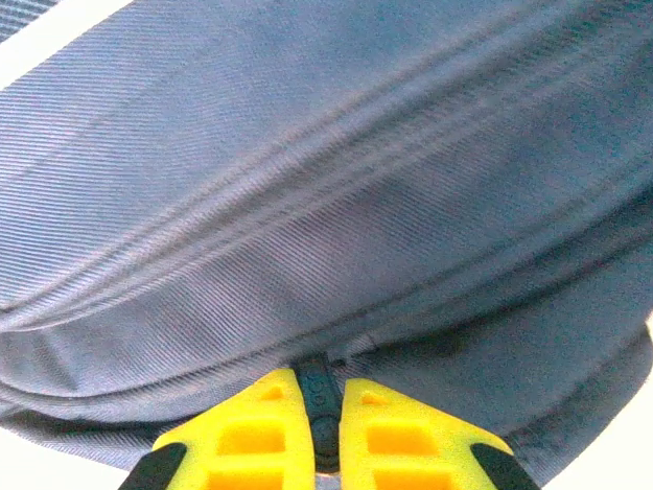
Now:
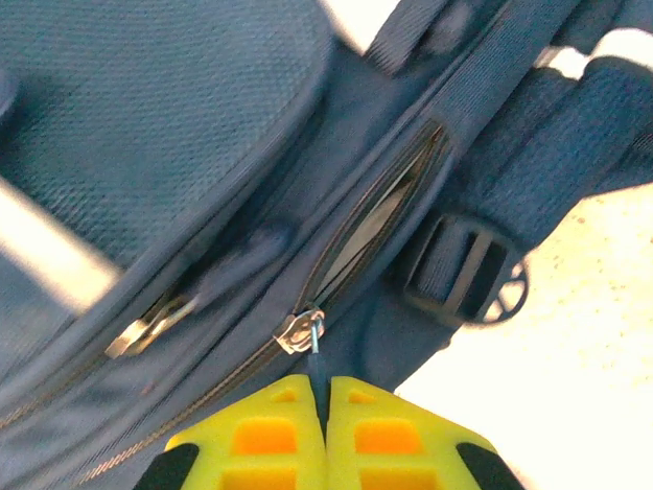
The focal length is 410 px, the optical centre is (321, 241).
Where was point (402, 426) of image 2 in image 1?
on the gripper
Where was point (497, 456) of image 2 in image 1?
on the gripper
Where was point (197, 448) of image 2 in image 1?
on the gripper
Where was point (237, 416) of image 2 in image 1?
on the gripper
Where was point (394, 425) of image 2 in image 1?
on the gripper
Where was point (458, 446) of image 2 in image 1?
on the gripper
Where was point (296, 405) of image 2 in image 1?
on the gripper
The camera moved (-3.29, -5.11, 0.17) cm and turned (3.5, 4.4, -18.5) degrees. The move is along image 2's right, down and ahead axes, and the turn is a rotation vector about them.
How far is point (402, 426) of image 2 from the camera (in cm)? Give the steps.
Match in image 1: it moves with the camera, so can't triangulate
Depth ≈ 7.1 cm
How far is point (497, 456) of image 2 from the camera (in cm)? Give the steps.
Match in image 1: it moves with the camera, so can't triangulate
Depth ≈ 6.0 cm
